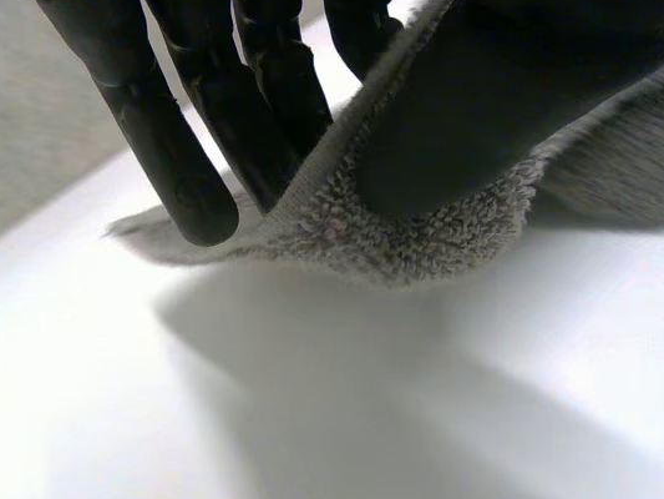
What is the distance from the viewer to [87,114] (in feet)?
1.898

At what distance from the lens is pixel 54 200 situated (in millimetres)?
544

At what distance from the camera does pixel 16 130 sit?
1.780 feet

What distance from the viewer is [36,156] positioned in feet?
1.839

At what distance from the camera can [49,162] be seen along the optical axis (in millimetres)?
569

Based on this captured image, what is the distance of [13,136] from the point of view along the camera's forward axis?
54.2cm

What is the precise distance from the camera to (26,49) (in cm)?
52.8

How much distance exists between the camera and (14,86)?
0.530 meters

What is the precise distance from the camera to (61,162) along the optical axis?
1.893ft
